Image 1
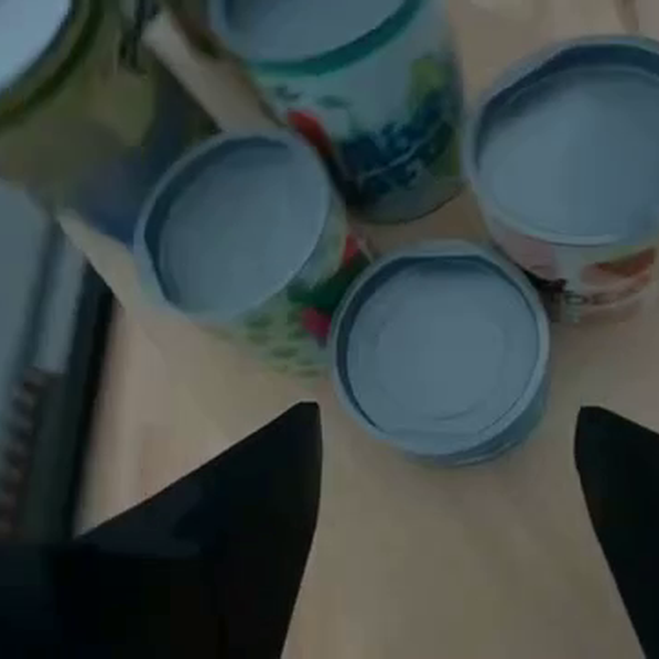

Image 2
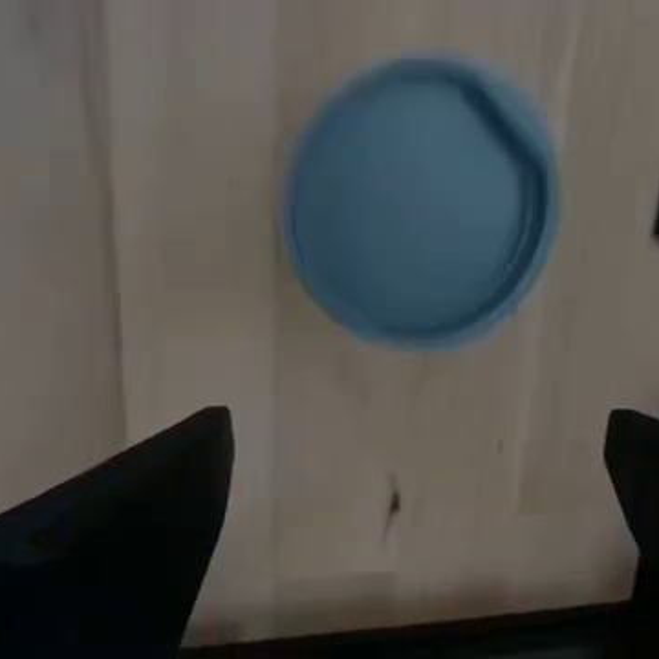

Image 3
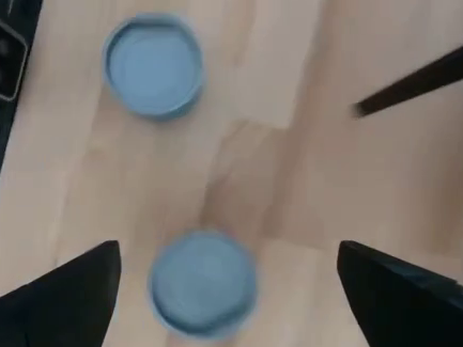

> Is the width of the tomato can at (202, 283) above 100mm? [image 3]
Nope
